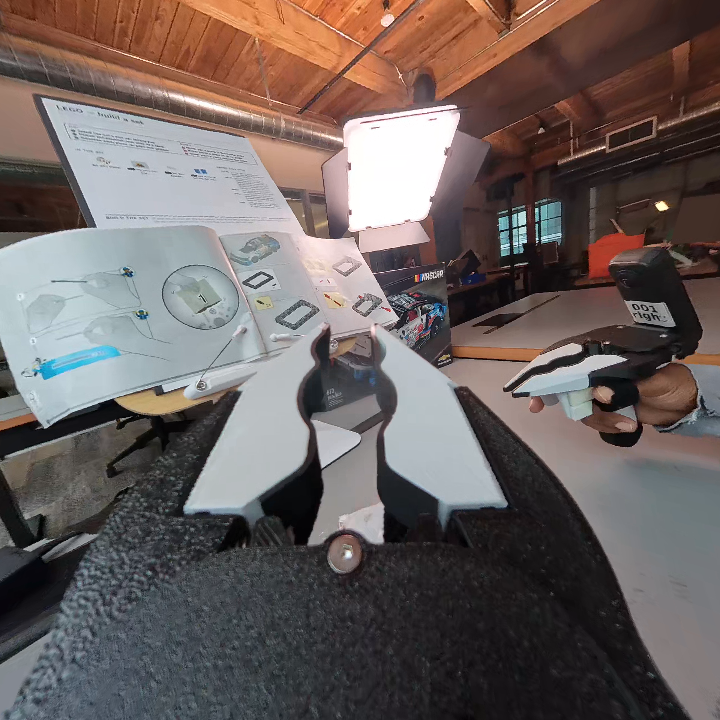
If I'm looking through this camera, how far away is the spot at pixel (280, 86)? Looks like 3746 millimeters.
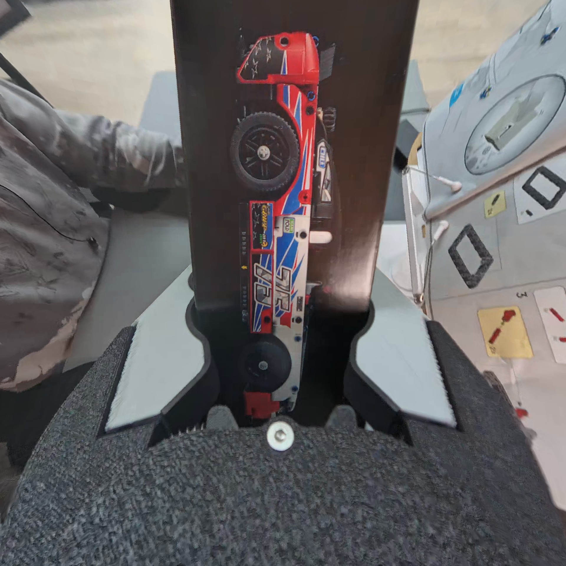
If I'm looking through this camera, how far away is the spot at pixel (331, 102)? Looks like 71 millimeters.
